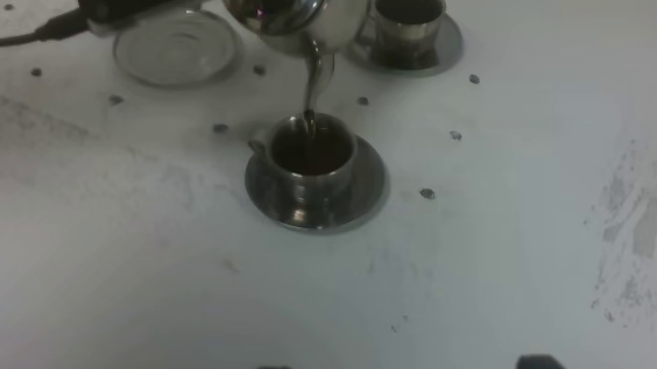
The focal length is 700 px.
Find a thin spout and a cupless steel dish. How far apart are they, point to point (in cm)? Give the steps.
Thin spout: at (316, 71), depth ≈ 42.5 cm
Cupless steel dish: at (176, 49), depth ≈ 56.1 cm
Difference in the image plane ≈ 13.0 cm
Depth difference = 56.1 − 42.5 = 13.6 cm
Total distance = √(difference in the image plane² + depth difference²) = √(13.0² + 13.6²) = 18.8 cm
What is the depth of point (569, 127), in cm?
53.3
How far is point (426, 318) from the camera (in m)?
0.417
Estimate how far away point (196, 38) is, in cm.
57.1
